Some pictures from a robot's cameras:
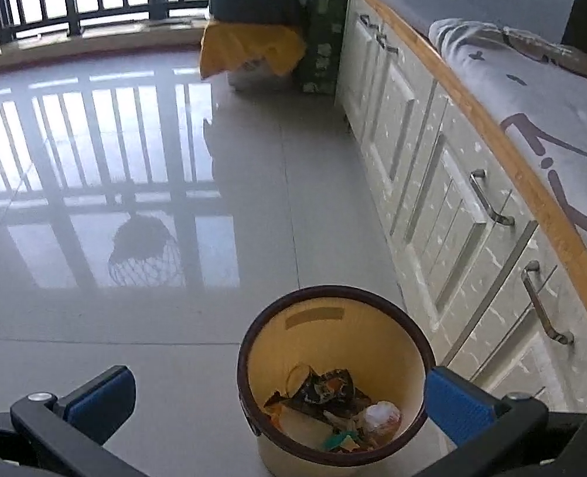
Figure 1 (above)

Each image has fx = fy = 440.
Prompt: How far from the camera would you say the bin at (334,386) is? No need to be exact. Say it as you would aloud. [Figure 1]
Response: twenty-six inches

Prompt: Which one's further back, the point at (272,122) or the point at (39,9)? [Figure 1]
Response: the point at (39,9)

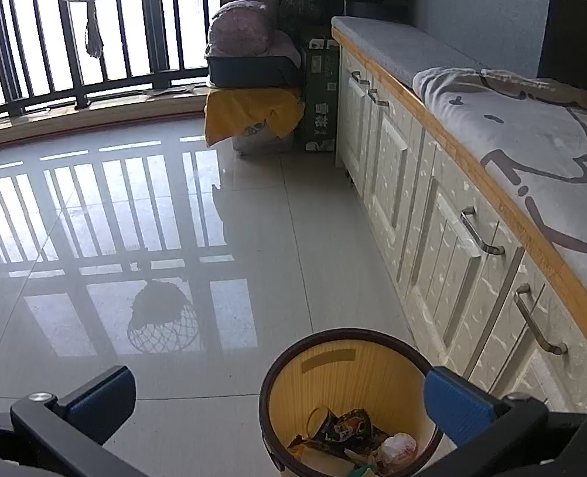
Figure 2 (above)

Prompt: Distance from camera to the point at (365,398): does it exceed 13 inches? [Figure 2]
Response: yes

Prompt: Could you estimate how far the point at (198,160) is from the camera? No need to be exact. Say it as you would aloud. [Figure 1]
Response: forty-nine inches

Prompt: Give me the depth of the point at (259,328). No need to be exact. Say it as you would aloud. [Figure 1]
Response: twenty-one inches

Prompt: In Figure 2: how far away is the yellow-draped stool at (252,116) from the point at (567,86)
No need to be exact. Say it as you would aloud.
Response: forty-one inches

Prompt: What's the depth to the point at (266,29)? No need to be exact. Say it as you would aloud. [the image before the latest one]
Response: fifty-two inches

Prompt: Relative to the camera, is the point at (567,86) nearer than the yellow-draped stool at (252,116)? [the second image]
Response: yes

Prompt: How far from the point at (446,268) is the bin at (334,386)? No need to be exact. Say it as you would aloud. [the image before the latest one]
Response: ten inches

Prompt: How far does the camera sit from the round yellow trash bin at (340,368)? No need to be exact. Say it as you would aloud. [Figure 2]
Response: twenty-six inches

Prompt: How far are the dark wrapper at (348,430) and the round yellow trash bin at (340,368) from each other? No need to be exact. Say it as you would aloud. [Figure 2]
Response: four inches

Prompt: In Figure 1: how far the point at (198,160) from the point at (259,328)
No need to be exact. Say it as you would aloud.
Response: thirty-two inches

